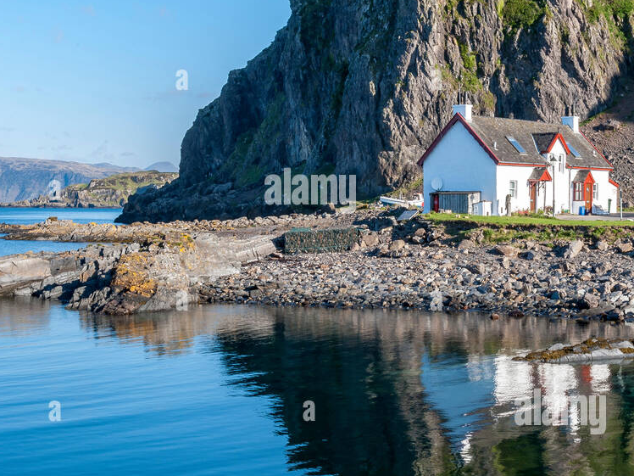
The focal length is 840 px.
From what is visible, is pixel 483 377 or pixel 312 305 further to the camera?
pixel 312 305

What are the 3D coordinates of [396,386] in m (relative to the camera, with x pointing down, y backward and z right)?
(4.33, -24.60, 2.31)

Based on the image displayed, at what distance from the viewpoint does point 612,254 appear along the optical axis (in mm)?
45232

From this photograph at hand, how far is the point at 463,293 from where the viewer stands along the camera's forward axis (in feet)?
131

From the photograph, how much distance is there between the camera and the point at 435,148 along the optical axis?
203ft

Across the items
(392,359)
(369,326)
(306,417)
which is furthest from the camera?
(369,326)

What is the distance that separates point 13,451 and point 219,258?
116 ft

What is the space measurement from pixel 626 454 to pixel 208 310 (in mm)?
27128

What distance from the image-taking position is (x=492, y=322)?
35.2 m

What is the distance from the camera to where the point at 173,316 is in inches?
1594

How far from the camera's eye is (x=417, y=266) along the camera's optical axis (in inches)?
1866

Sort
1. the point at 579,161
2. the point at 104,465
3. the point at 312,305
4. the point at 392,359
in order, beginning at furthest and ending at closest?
the point at 579,161
the point at 312,305
the point at 392,359
the point at 104,465

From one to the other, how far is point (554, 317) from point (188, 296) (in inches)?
747

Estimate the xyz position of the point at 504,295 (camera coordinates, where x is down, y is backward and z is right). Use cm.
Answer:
(268, -3919, 873)

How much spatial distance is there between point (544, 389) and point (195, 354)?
1274cm

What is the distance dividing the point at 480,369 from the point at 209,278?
25958 millimetres

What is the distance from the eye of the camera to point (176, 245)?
50782mm

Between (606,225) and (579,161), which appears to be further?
(579,161)

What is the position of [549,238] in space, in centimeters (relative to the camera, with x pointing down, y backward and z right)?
(5, -4943, 1365)

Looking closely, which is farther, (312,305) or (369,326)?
(312,305)

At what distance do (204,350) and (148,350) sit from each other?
220 cm

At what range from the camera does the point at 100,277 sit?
4661cm

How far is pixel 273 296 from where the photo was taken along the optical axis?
4435 cm
